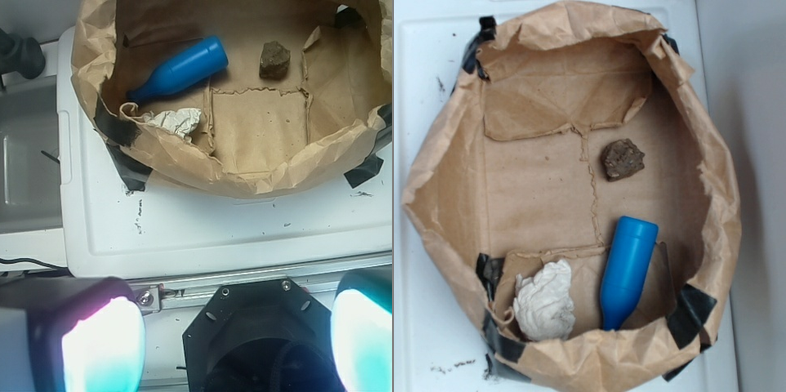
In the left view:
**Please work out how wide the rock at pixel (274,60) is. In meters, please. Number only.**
0.031

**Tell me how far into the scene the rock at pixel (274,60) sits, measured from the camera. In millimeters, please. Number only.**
274

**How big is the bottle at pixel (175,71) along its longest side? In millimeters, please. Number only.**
110

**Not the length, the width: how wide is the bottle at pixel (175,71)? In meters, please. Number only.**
0.033

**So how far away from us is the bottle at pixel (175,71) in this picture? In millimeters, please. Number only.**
265

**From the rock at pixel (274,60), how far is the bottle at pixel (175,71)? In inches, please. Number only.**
4.1

